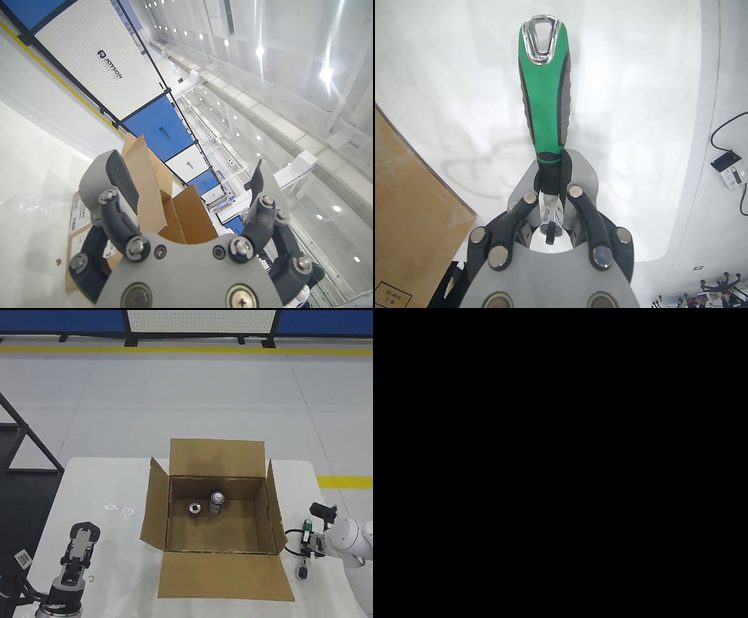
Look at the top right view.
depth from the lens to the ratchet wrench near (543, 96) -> 7.3 cm
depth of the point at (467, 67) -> 9.4 cm
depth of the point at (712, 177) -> 83.4 cm
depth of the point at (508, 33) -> 8.1 cm
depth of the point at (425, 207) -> 14.4 cm
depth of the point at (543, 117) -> 8.1 cm
